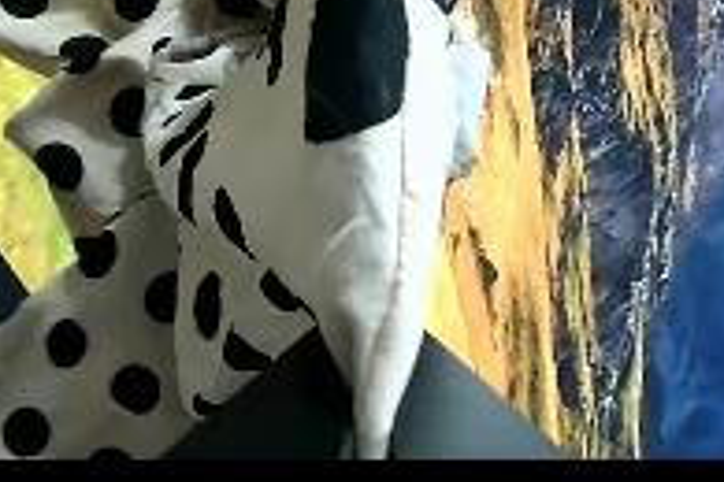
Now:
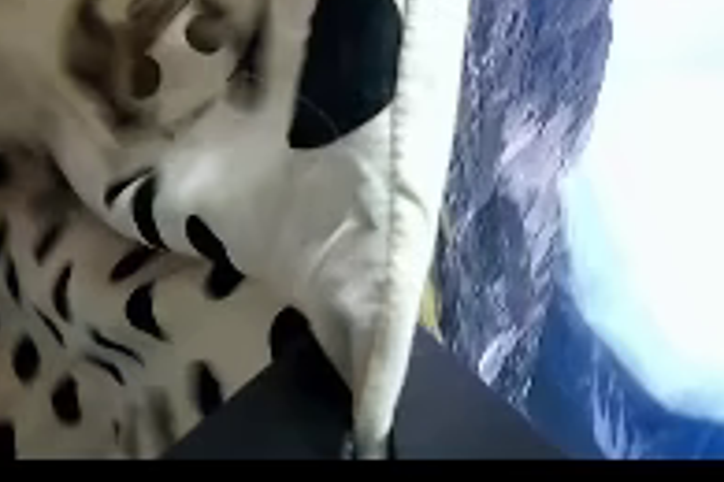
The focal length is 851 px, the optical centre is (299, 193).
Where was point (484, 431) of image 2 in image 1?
on the gripper
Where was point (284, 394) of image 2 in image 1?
on the gripper
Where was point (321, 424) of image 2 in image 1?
on the gripper
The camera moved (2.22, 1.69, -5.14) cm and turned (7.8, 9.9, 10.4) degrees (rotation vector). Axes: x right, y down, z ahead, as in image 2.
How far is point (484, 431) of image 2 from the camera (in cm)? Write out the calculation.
Same point in image 1: it moves with the camera, so can't triangulate
Depth ≈ 10.9 cm
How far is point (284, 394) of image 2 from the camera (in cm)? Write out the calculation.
Same point in image 1: it moves with the camera, so can't triangulate
Depth ≈ 11.9 cm
